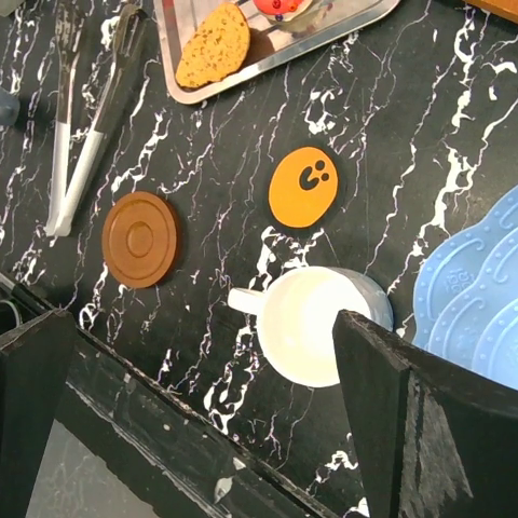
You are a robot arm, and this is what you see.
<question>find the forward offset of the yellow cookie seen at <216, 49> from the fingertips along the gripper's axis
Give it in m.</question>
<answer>The yellow cookie seen at <216, 49> is 0.380 m ahead.</answer>
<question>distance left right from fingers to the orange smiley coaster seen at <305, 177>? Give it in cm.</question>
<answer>It's 8.6 cm to the right.</answer>
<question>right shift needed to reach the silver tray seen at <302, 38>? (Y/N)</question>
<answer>Y</answer>
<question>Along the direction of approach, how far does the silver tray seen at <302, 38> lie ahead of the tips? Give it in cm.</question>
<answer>35.9 cm along the approach axis.</answer>
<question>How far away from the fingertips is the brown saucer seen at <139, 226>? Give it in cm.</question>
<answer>About 39.8 cm straight-line.</answer>
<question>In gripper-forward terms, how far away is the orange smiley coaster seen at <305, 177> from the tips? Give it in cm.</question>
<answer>Approximately 25.8 cm.</answer>
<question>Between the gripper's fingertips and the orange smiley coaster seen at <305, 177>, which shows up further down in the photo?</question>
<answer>In the photo, the gripper's fingertips appear further down.</answer>
